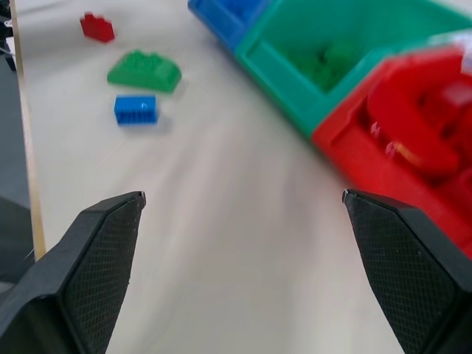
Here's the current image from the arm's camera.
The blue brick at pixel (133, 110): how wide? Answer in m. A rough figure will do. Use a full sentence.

The real width of the blue brick at pixel (133, 110) is roughly 0.02 m.

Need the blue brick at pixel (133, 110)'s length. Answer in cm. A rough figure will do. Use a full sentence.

Measured end to end, the blue brick at pixel (133, 110) is approximately 3 cm.

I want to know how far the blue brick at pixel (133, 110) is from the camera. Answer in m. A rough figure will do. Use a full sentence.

The camera is separated from the blue brick at pixel (133, 110) by 0.23 m.

